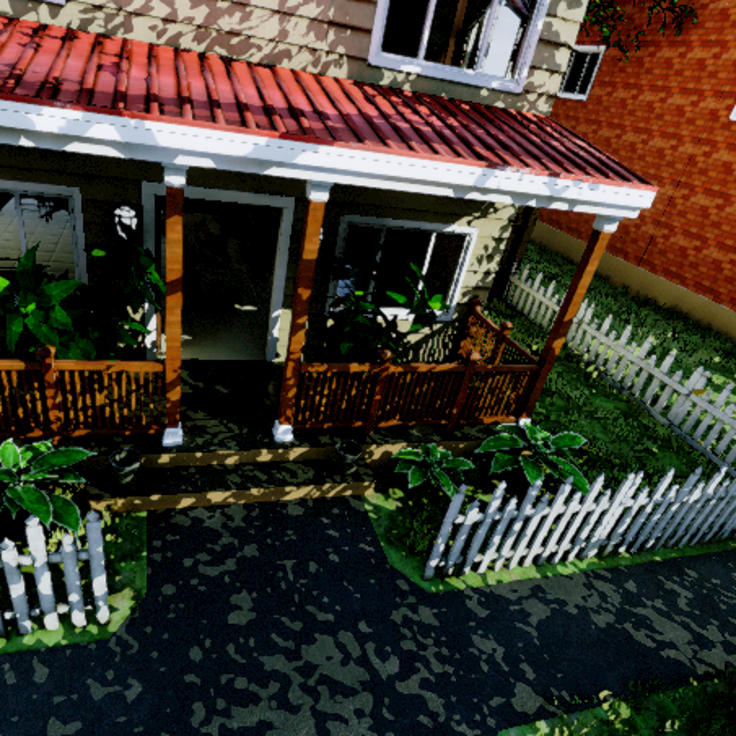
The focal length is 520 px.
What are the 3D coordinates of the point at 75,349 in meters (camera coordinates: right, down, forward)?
(-2.86, -0.17, 4.85)

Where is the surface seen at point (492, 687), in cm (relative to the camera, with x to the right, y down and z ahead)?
(101, 265, 425)

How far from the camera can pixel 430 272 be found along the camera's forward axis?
31.0ft

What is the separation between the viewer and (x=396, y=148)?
446 centimetres

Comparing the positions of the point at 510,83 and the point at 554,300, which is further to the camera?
the point at 554,300

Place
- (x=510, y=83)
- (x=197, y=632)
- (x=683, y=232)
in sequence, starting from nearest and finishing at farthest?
(x=197, y=632)
(x=510, y=83)
(x=683, y=232)

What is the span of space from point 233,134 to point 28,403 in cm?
309

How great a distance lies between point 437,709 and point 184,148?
4704mm

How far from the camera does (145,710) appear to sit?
11.3 ft

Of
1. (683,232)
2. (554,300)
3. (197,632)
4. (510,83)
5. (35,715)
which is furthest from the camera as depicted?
(683,232)

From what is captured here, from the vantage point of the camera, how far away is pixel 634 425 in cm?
867

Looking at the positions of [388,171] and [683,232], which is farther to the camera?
[683,232]

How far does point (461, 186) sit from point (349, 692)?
437 cm

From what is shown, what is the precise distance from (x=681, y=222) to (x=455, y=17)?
28.7 feet

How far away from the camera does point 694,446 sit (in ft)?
27.2

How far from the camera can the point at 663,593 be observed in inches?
222

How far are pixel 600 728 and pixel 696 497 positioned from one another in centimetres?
281

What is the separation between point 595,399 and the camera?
9193 millimetres

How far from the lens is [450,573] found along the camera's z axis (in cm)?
516

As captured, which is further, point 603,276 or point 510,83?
point 603,276

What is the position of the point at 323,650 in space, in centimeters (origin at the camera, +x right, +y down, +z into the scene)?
(-38, 236, 418)

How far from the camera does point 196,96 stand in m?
4.29

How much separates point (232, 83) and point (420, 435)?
422 centimetres
